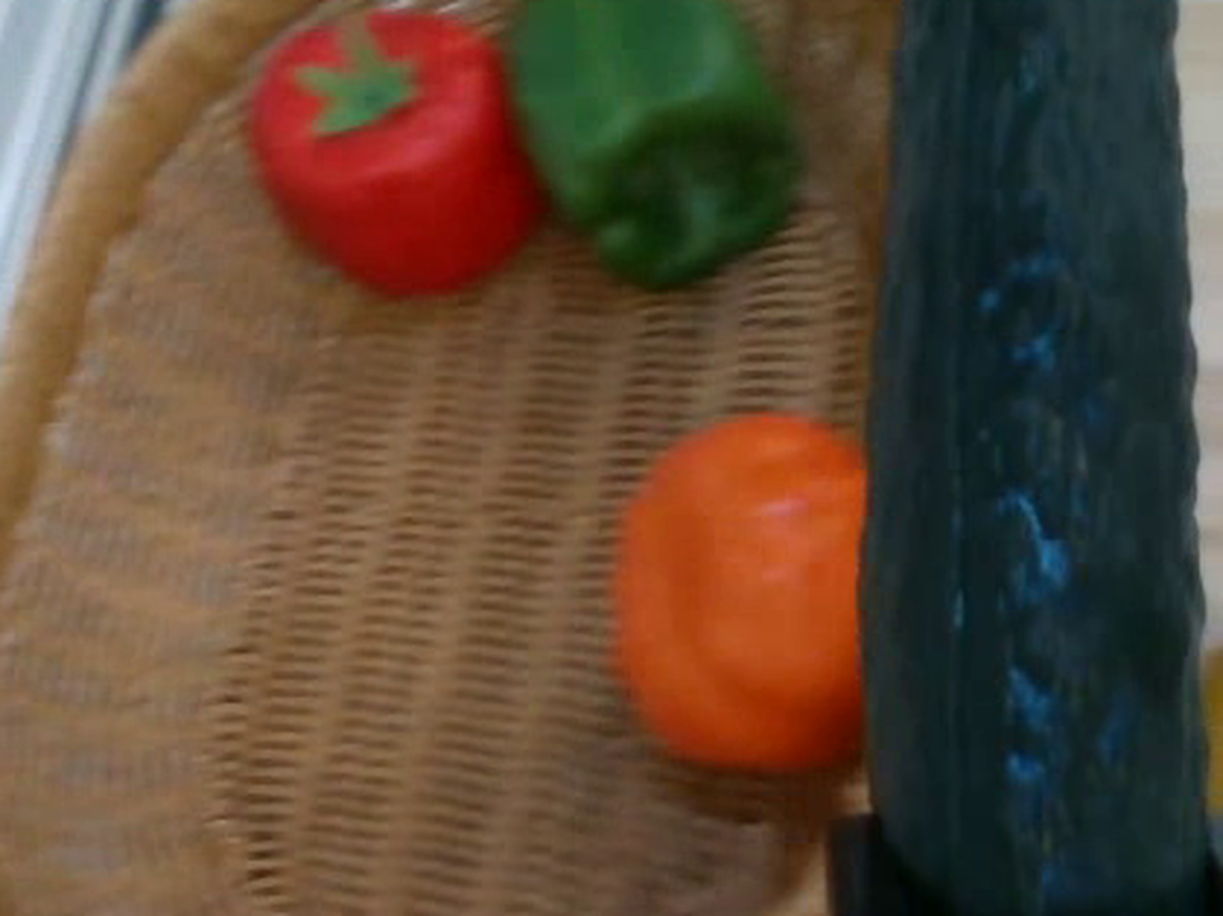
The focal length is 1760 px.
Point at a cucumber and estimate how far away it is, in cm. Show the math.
Position in the image: (1037, 754)
Edges: (866, 559), (1196, 542)
Apparent span = √((1196 - 866)² + (559 - 542)²) = 330 px
True span ≈ 3.1 cm
Depth = focal length · true span / apparent span = 1760 · 3.1 / 330 = 16.5 cm
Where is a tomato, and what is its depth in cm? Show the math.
Position in the image: (380, 115)
Edges: (351, 18), (434, 288)
Apparent span = √((434 - 351)² + (288 - 18)²) = 282 px
True span ≈ 7.6 cm
Depth = focal length · true span / apparent span = 1760 · 7.6 / 282 = 47.4 cm
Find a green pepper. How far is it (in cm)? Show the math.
Position in the image: (652, 112)
Edges: (539, 165), (756, 51)
Apparent span = √((756 - 539)² + (165 - 51)²) = 245 px
True span ≈ 6.4 cm
Depth = focal length · true span / apparent span = 1760 · 6.4 / 245 = 46.0 cm
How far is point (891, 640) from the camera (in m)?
0.165
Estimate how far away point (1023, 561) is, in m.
0.157
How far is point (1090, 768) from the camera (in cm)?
15.4
